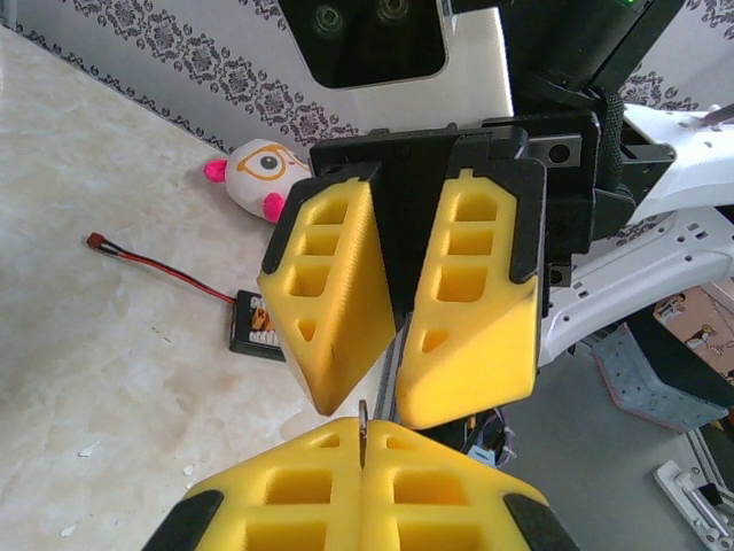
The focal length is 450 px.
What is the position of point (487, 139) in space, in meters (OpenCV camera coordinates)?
(0.037, -0.040, 0.129)

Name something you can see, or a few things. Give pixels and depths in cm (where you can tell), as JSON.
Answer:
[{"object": "plush toy", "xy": [258, 172], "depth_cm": 53.8}, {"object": "key", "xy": [364, 425]}]

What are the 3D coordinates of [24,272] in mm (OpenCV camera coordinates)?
(-291, -6, 388)

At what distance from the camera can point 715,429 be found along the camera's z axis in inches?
32.51

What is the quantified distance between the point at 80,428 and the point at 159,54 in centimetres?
55.6

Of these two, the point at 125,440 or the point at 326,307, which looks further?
the point at 125,440

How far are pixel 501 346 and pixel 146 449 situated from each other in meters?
0.333

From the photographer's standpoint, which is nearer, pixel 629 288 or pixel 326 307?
pixel 326 307

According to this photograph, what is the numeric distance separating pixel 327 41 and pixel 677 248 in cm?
37.3

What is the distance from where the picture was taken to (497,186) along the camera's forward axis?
0.379ft

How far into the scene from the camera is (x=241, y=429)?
1.279 feet

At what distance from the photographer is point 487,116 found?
14.6 centimetres

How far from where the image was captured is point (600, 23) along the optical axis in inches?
6.64

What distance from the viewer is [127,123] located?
0.590 m

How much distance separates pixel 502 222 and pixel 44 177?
20.40 inches

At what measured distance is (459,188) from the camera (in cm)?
11.9

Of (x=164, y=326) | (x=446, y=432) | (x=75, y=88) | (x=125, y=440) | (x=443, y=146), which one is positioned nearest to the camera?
(x=443, y=146)

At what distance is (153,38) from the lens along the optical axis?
0.646 m
